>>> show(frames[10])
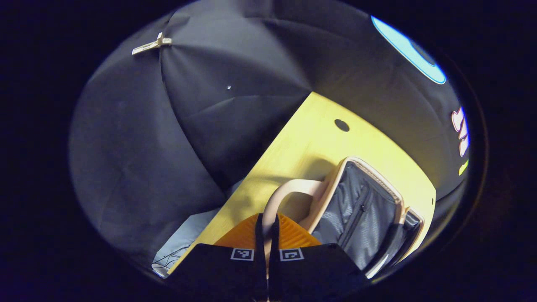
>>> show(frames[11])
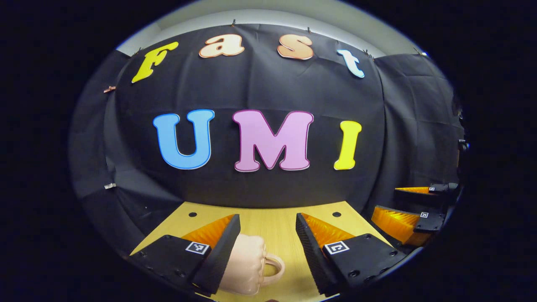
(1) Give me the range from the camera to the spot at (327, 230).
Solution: ~0.085m
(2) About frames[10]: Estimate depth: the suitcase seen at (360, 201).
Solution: ~0.193m
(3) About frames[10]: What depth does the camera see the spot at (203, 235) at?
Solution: ~0.156m
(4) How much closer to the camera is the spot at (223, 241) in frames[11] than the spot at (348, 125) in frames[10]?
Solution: 0.290m
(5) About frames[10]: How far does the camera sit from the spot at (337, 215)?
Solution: ~0.179m
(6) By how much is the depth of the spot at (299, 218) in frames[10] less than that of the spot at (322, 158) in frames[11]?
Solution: 0.296m
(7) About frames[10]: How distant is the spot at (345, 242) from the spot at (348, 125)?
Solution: ~0.367m
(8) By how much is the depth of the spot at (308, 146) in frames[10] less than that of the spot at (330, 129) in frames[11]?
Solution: 0.166m
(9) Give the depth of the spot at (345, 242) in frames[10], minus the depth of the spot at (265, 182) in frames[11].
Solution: -0.360m
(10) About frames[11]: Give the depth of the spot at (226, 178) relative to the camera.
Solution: ~0.499m
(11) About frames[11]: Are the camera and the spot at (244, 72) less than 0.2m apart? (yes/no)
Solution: No
